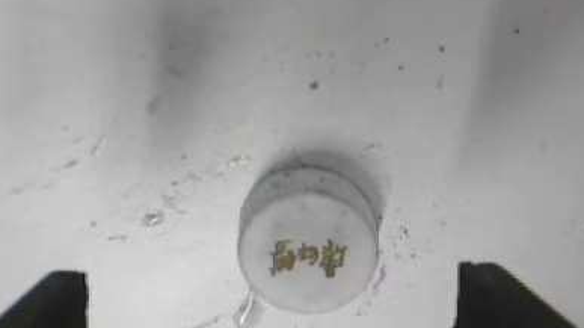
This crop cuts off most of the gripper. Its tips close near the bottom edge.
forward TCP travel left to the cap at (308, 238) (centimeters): 2.7
